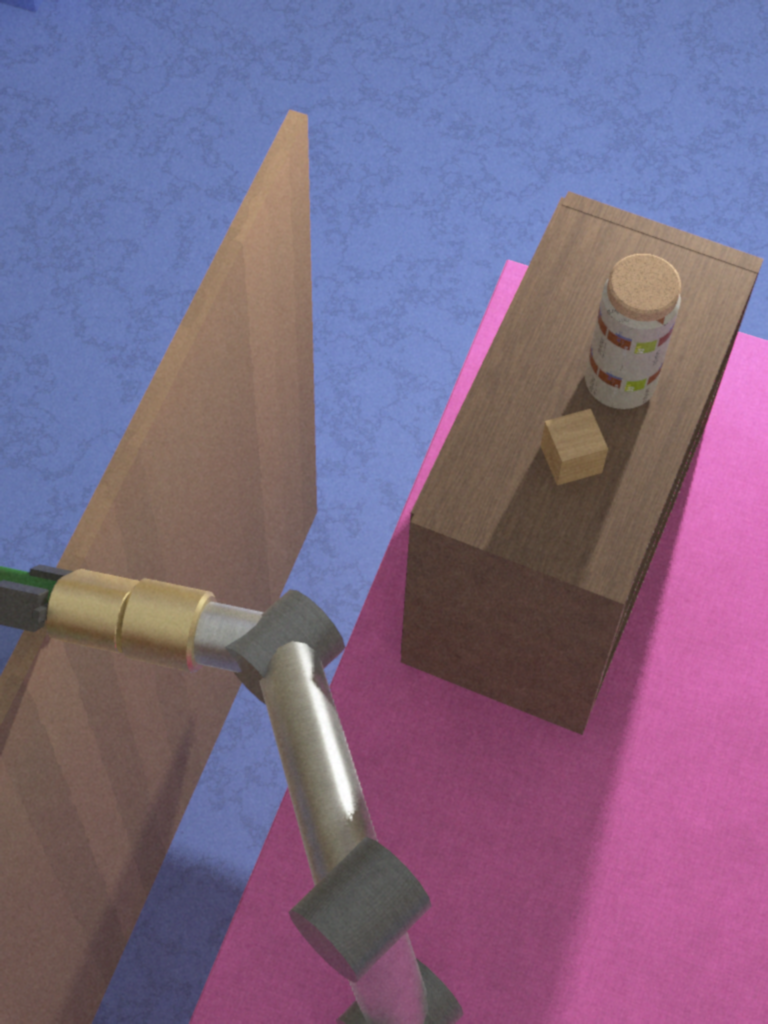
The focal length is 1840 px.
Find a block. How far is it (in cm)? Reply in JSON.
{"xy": [574, 446], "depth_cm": 147.2}
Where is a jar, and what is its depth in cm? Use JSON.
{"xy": [633, 331], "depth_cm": 142.8}
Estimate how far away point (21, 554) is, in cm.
260.8
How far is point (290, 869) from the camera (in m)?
1.64
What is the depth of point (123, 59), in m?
3.04
